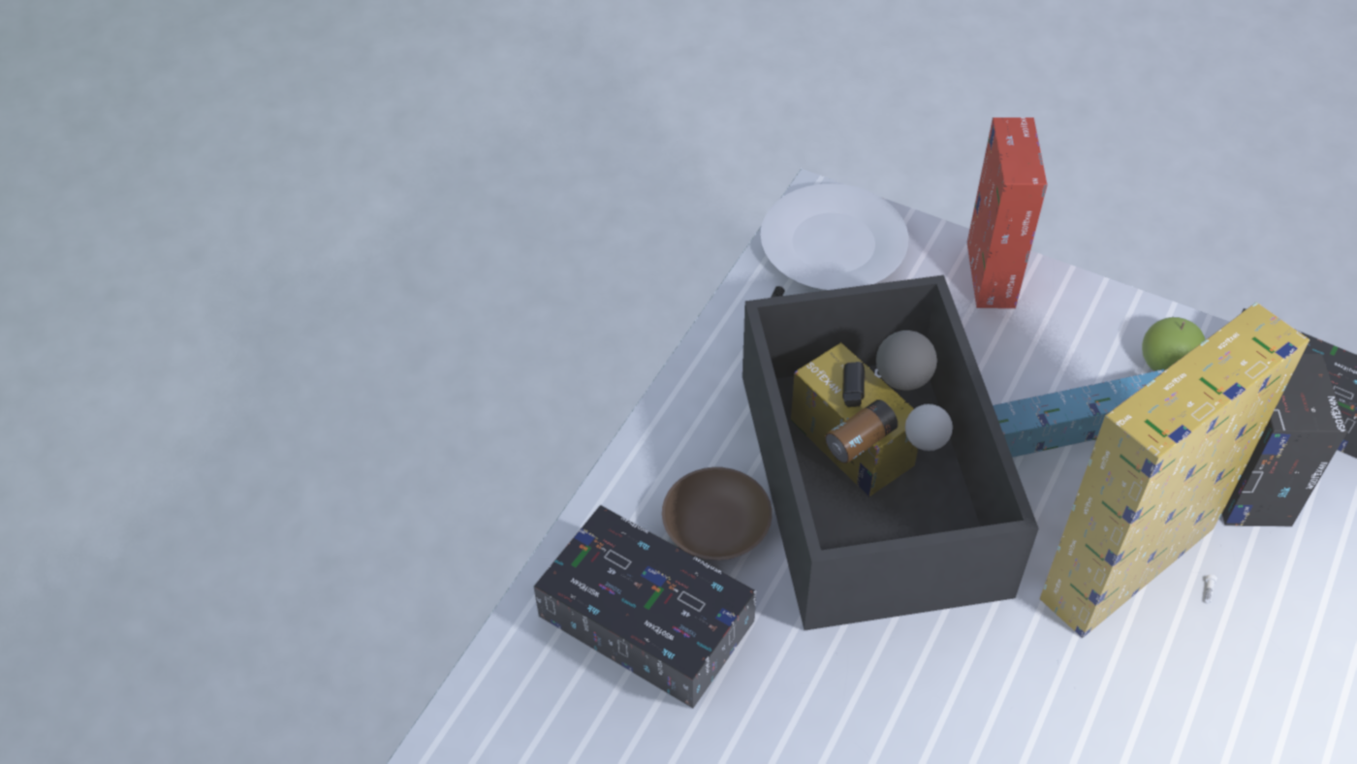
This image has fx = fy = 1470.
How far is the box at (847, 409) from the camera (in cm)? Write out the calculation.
True size ~ 14.4 cm
Endpoints: (802, 366), (909, 469)
Apparent size = sqrt((909 - 802)**2 + (469 - 366)**2) = 149 px
Distance from the camera = focal length * true size / apparent size = 1470 * 14.4 / 149 = 142.1 cm
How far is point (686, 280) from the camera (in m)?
2.47
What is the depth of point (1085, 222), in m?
2.54
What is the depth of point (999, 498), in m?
1.33
